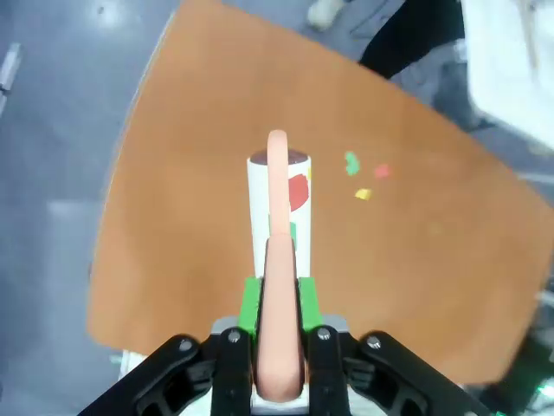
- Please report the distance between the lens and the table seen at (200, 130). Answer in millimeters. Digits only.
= 445
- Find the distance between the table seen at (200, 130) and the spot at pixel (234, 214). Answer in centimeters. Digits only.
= 13.7
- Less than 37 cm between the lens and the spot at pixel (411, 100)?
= no
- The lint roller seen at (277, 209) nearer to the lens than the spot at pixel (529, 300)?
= yes
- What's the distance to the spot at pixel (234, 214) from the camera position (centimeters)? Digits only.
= 47.8
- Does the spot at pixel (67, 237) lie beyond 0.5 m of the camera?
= yes
